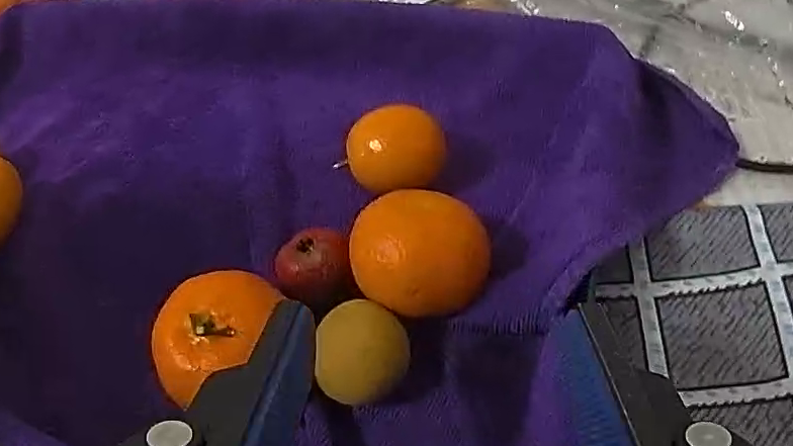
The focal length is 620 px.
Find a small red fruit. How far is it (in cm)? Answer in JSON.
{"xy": [313, 262], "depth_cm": 17.4}
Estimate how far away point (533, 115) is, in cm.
22.8
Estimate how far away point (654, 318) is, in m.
0.175
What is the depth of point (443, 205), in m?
0.173
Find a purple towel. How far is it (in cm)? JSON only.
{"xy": [245, 98], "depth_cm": 26.2}
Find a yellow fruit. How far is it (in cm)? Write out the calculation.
Pixel: (363, 351)
Edge pixels: (362, 298), (362, 405)
Apparent span = 405 − 298 = 107 px
Physical span ≈ 2.8 cm
Depth = focal length × physical span / apparent span = 620 × 2.8 / 107 = 16.2 cm
